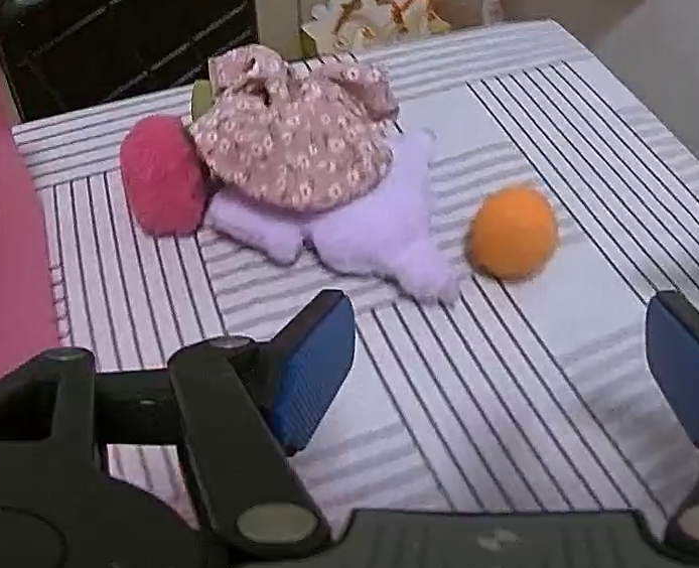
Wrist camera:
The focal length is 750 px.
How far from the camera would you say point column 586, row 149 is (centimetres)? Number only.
40.1

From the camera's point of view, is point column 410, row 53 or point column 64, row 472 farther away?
point column 410, row 53

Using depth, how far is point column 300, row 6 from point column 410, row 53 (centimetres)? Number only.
85.1

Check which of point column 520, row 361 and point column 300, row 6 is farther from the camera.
point column 300, row 6

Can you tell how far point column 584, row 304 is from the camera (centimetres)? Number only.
33.5

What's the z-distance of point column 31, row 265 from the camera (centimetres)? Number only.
31.4

